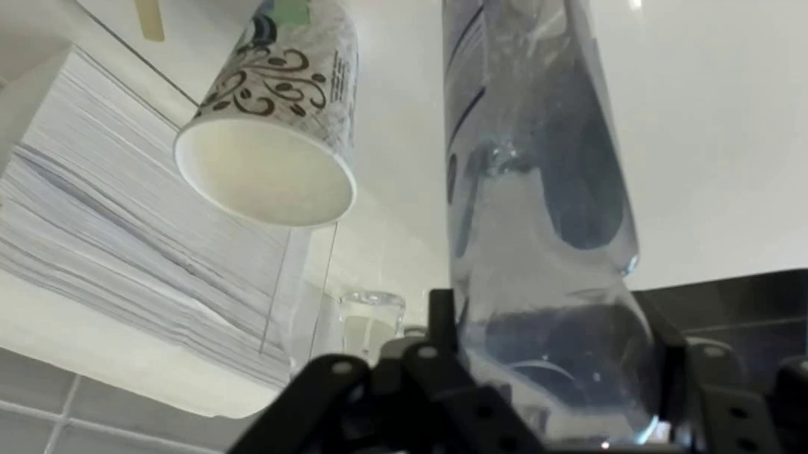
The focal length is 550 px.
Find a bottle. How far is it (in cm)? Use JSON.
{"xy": [551, 326], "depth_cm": 14.7}
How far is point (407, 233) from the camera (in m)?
0.528
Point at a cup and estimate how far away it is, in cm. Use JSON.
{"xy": [265, 140], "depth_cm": 25.3}
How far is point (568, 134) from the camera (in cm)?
16.3
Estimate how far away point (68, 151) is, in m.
0.333
